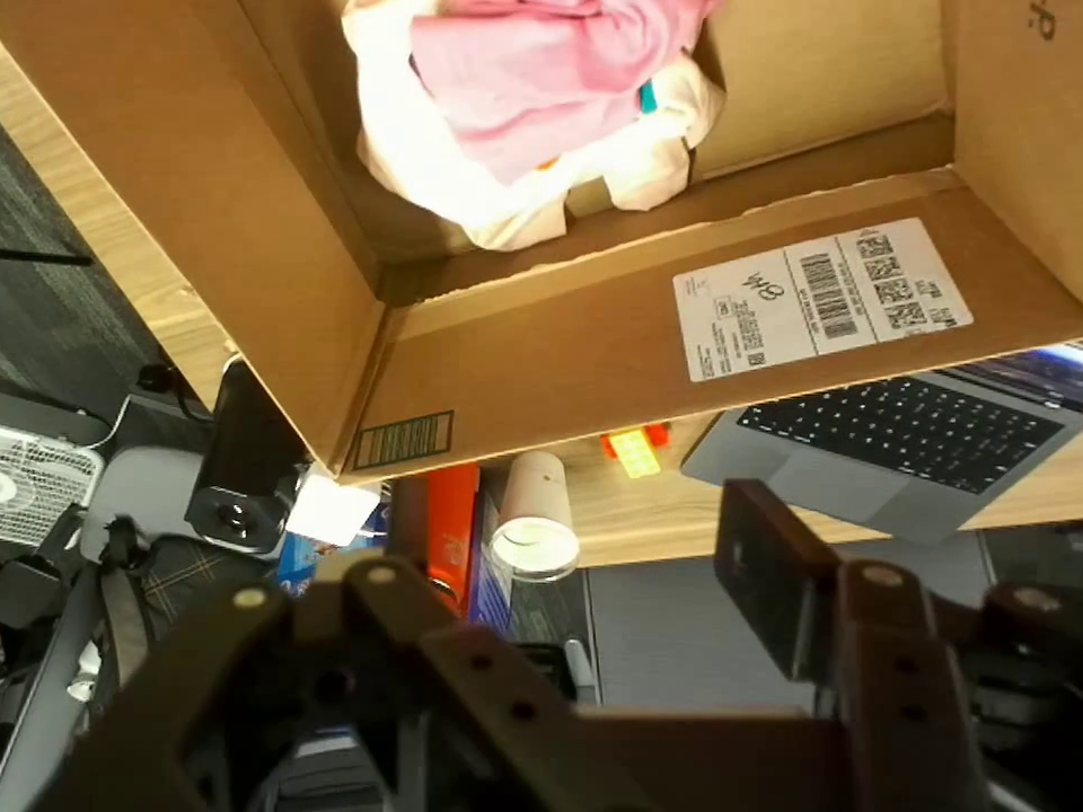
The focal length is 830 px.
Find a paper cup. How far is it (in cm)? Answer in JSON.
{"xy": [536, 543], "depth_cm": 88.1}
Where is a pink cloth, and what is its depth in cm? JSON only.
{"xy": [536, 65], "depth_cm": 53.9}
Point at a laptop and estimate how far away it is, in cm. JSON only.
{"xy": [897, 452], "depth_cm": 85.3}
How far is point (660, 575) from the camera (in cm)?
119.3
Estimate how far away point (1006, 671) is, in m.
0.112
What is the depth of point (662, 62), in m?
0.526
